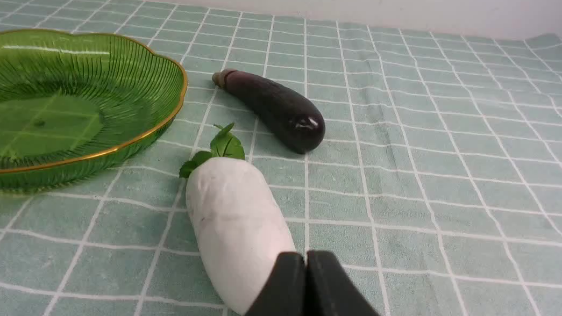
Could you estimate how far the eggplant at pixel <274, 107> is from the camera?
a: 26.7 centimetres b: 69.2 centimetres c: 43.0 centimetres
c

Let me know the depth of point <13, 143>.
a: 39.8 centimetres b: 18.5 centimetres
a

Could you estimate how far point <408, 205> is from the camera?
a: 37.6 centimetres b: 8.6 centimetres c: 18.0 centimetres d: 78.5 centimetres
a

